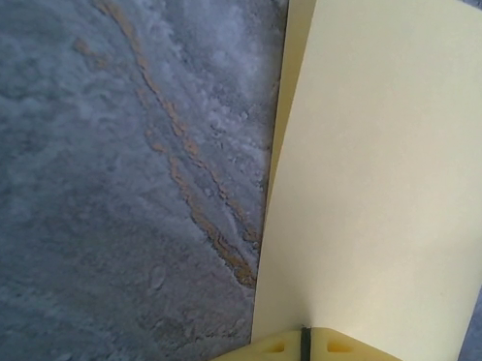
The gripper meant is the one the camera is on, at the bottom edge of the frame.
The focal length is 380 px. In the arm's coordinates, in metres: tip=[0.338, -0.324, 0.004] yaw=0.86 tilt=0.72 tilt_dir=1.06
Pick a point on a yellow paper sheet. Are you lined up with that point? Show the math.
Yellow paper sheet: at (406, 124)
Spot straight below the gripper: (299, 348)
Offset right in the image: about 0.036 m
Offset up in the image: about 0.051 m
Image right, in the arm's axes = (cos(yaw), sin(yaw)) = (cos(0.86), sin(0.86)) = (0.652, 0.758)
Image up, in the arm's axes = (-sin(yaw), cos(yaw)) = (-0.758, 0.652)
Move = offset right * image right + offset up * image up = 0.036 * (0.652, 0.758) + 0.051 * (-0.758, 0.652) = (-0.015, 0.061) m
Target = tip + move = (0.338, -0.324) + (-0.015, 0.061) = (0.323, -0.263) m
Distance to move = sqrt((-0.015)^2 + 0.061^2) = 0.063 m
Lined up (within 0.02 m)? 0.063 >= 0.02, so no
